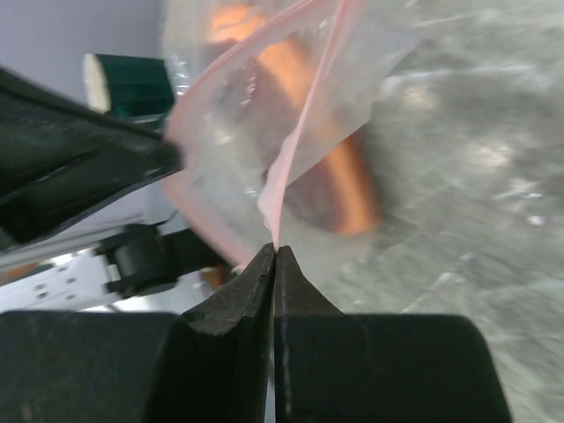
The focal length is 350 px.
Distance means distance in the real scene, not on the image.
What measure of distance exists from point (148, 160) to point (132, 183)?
14 mm

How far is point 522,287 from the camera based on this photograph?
19.8cm

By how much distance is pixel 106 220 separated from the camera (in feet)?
2.385

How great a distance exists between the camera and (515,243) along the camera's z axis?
0.642ft

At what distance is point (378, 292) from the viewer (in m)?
0.288

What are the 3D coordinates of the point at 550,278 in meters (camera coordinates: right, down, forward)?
(0.143, 0.037, 0.186)

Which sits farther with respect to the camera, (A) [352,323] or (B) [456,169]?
(B) [456,169]

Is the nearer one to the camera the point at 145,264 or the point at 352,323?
the point at 352,323

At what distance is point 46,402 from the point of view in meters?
0.029

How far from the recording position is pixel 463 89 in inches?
7.85

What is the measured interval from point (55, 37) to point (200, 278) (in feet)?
1.355

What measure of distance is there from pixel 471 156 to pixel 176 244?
37.7cm

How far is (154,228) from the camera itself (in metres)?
0.456

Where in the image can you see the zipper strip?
(300, 132)

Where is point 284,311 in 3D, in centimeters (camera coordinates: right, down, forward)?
(-0.1, 2.3, 7.8)

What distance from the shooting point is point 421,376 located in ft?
0.099

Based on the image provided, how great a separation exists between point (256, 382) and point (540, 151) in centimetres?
18.7
